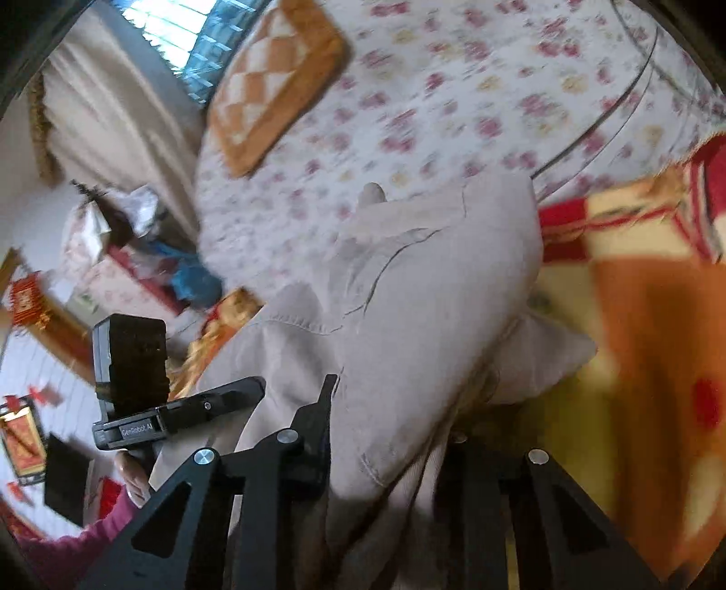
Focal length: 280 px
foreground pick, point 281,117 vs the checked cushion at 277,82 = checked cushion at 277,82
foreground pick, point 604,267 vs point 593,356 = point 593,356
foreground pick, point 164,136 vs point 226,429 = point 226,429
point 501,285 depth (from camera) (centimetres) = 7.5
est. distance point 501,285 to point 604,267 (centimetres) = 17.9
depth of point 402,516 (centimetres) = 6.6
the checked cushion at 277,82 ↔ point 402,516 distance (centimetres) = 53.1
